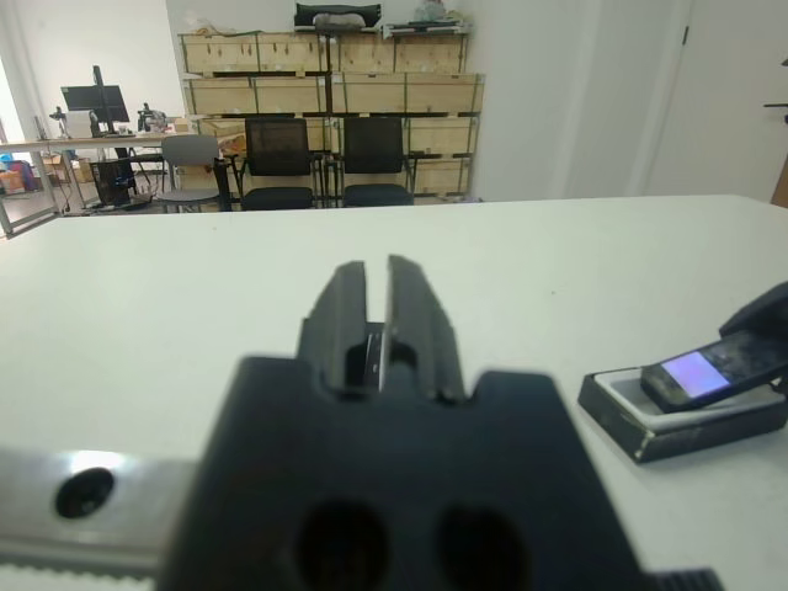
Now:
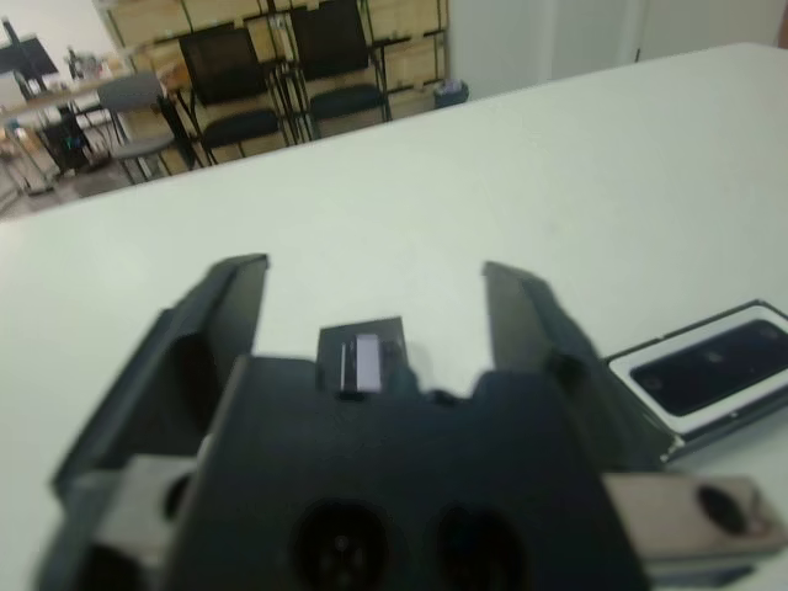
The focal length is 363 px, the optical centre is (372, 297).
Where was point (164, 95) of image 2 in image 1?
[220, 157]
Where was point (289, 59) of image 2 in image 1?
[335, 152]
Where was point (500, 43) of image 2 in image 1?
[517, 174]
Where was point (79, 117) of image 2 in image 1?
[133, 163]
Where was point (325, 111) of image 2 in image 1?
[357, 199]
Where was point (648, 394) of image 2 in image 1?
[625, 399]
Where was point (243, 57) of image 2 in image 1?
[296, 142]
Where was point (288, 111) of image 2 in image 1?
[324, 193]
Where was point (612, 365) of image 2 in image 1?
[596, 377]
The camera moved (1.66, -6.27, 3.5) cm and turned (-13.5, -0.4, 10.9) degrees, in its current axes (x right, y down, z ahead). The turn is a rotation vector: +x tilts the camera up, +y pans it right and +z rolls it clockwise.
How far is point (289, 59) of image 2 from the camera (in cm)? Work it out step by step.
Same point in image 1: (335, 152)
Lens distortion: small
Corrected for the turn = (335, 152) rotated by (13.5, 0.4, -10.9) degrees = (294, 52)
Parallax in y = 52 − 59 = -7 px, too small to triangulate
Depth by eye ≈ 241.7 cm
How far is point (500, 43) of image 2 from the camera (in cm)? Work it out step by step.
Same point in image 1: (517, 174)
Lens distortion: small
Corrected for the turn = (517, 174) rotated by (13.5, 0.4, -10.9) degrees = (501, 38)
Parallax in y = 38 − 43 = -5 px, too small to triangulate
Depth by eye ≈ 250.1 cm
